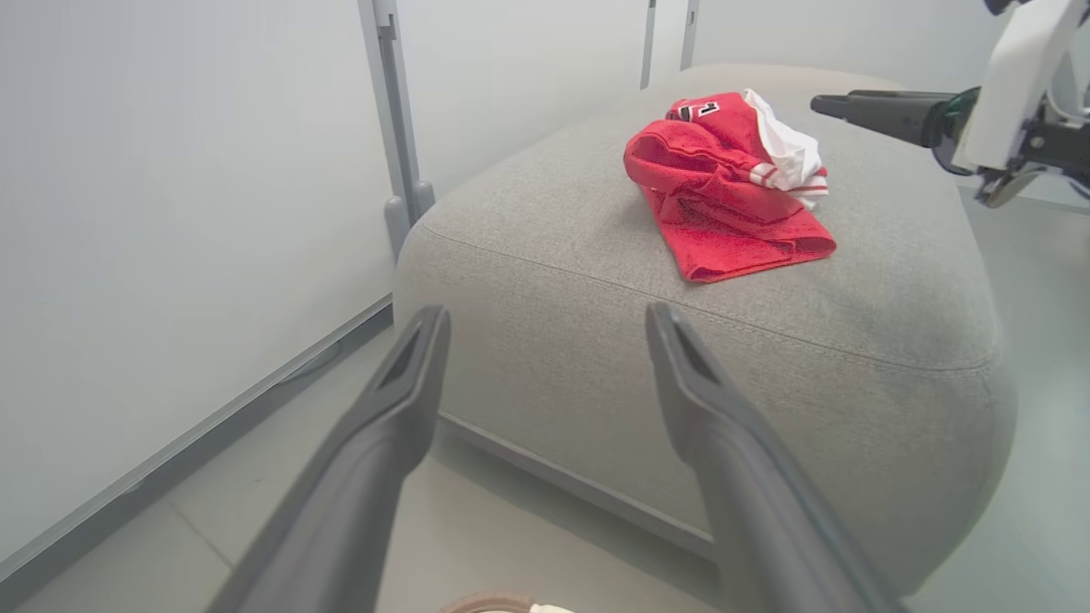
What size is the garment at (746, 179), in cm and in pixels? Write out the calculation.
True size: about 14.2 cm
Endpoints: (648, 201), (822, 163)
Size in pixels = sqrt((822 - 648)^2 + (201 - 163)^2) = 178 px
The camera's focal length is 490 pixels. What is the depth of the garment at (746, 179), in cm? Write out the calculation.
Distance from the camera = focal length * true size / size in pixels = 490 * 14.2 / 178 = 39.1 cm
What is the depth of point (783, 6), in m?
1.329
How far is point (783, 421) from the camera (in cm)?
35.5
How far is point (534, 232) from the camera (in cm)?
46.1
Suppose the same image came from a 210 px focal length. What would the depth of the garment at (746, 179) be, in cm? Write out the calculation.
Distance from the camera = focal length * true size / size in pixels = 210 * 14.2 / 178 = 16.8 cm
